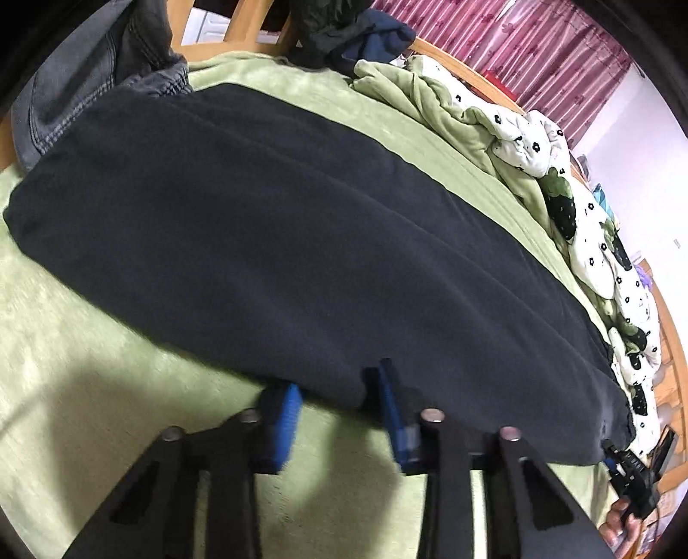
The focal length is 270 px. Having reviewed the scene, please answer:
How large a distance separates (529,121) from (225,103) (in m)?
0.749

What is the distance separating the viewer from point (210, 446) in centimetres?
6.2

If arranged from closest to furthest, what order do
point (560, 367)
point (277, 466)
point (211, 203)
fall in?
1. point (277, 466)
2. point (211, 203)
3. point (560, 367)

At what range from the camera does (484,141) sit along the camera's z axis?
517 millimetres

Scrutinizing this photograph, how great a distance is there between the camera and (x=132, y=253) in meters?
0.094

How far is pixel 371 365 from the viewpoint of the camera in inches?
4.69

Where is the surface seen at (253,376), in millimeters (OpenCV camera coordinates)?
(-37, 34, 104)

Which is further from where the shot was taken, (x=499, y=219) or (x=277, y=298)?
(x=499, y=219)

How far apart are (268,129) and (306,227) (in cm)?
14.8

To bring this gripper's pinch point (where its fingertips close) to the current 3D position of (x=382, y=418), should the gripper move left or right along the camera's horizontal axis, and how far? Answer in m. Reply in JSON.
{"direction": "right", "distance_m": 0.021}

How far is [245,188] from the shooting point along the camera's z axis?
13.5cm

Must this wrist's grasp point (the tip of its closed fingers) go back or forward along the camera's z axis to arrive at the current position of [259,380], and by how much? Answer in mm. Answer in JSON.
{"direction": "back", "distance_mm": 26}

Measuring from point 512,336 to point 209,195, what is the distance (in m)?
0.226

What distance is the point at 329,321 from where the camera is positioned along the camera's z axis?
12.1 cm

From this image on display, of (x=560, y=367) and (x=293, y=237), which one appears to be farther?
(x=560, y=367)

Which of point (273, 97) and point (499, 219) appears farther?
point (499, 219)

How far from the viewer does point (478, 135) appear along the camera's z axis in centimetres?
50.7

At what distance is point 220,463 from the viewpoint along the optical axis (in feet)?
0.178

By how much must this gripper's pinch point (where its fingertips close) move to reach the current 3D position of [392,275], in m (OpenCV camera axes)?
(0.029, -0.047, 0.015)

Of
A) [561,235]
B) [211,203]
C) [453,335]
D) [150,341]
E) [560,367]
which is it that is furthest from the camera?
[561,235]

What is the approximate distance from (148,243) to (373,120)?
0.434 m

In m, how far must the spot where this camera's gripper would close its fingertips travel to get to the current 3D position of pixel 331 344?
0.021

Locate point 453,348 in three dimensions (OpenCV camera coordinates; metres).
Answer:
(0.065, 0.030, 0.142)

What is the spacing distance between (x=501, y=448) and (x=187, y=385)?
11.6cm

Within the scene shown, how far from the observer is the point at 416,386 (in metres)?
0.124

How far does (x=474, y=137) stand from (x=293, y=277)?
2.161 ft

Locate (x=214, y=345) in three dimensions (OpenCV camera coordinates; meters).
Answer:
(-0.051, 0.020, 0.098)
